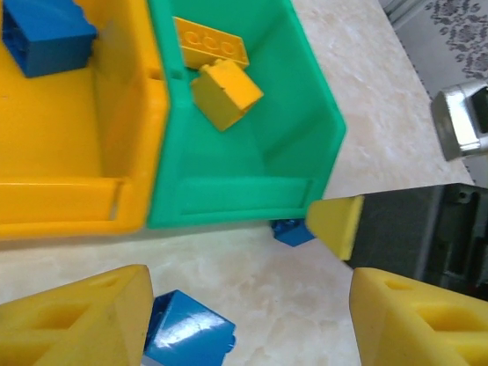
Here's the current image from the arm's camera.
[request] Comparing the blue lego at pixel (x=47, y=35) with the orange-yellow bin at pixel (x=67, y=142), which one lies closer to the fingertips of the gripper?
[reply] orange-yellow bin
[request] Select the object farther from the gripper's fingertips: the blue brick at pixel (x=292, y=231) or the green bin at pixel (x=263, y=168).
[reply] green bin
